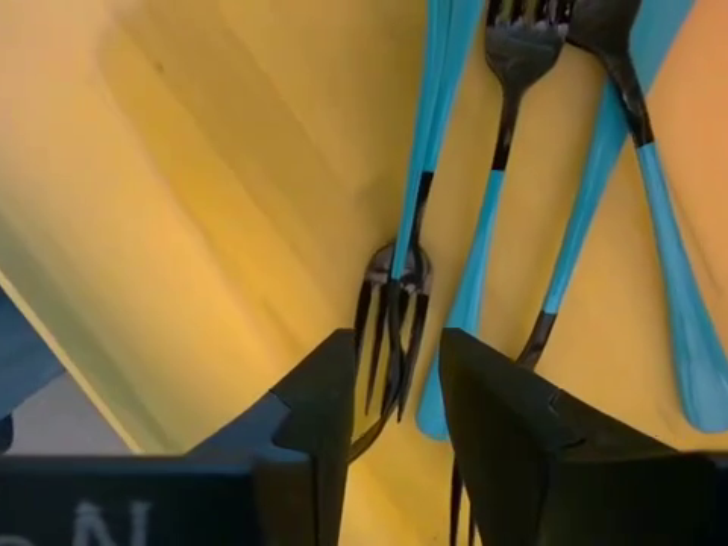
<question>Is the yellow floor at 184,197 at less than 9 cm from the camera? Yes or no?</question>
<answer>no</answer>
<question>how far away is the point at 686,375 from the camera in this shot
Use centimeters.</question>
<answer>It's 16.9 cm away.</answer>
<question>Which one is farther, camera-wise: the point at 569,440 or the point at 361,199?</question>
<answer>I think the point at 361,199.</answer>
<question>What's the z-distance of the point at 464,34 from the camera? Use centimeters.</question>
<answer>Close to 13.4 cm.</answer>
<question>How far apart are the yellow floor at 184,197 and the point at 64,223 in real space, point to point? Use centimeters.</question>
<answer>About 4.2 cm apart.</answer>
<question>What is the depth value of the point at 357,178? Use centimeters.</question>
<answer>Depth: 15.1 cm.</answer>
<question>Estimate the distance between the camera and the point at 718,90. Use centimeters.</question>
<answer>13.9 cm or so.</answer>
